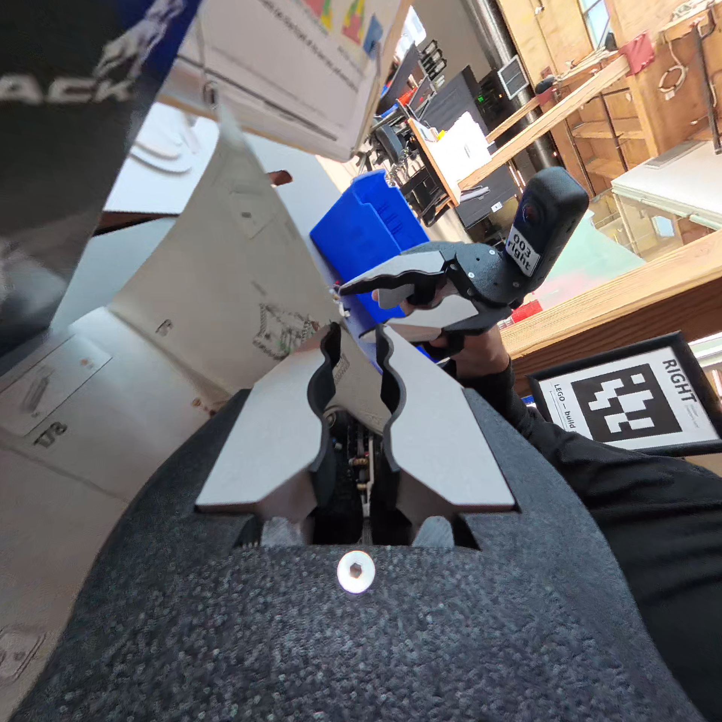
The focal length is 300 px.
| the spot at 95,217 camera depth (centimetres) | 12.3 |
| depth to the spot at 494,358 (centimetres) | 33.9 |
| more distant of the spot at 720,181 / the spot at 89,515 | spot at 720,181 |
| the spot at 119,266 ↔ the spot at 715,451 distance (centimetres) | 96.5 |
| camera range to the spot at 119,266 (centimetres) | 22.0 |
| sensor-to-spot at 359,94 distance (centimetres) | 30.3 |
